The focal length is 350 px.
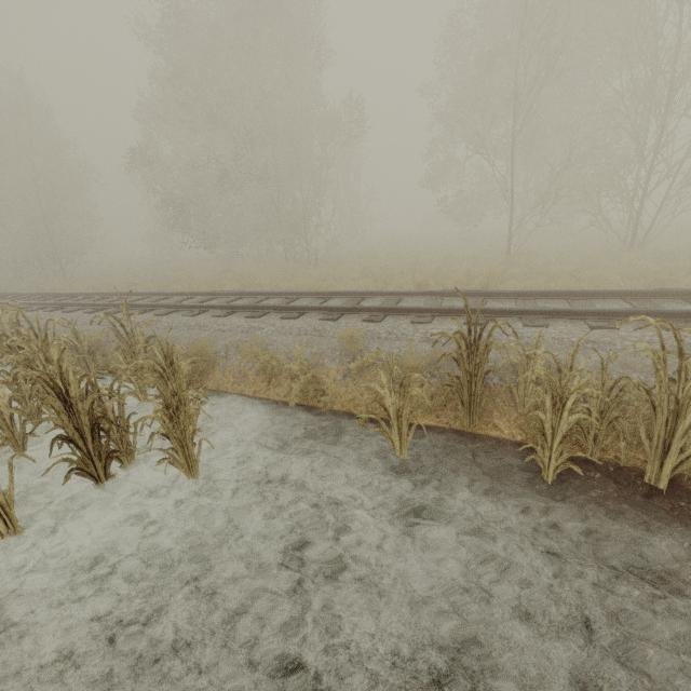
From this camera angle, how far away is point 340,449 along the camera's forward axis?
179 inches

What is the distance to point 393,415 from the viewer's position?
3740mm

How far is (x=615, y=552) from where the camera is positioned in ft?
9.63

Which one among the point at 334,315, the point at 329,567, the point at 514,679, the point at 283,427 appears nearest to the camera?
the point at 514,679

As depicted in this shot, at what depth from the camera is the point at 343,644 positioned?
100.0 inches

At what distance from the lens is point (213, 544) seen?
3.42m

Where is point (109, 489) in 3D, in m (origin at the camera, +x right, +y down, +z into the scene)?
(-2.95, 1.80, 4.32)

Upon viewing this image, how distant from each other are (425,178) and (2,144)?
3322cm

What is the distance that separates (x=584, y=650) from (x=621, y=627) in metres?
0.34

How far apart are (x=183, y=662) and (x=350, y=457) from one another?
2.42 meters

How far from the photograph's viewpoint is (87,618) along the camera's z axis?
2873 mm

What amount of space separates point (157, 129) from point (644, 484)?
30.1 m

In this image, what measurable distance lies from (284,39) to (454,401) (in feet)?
78.6

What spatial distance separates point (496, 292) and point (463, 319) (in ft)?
5.53

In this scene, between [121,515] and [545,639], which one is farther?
[121,515]

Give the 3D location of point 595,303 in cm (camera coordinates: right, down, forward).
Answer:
(510, -85, 704)

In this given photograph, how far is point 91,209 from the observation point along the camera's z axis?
3369 centimetres

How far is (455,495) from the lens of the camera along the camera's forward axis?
369 cm

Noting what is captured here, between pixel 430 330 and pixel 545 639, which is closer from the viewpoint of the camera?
pixel 545 639

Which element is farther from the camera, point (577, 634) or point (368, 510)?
point (368, 510)

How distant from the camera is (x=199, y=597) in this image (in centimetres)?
295

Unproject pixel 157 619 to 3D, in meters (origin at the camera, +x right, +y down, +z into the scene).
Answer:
(-1.53, 2.23, 2.81)

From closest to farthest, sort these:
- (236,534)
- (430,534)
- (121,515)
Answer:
(430,534) → (236,534) → (121,515)
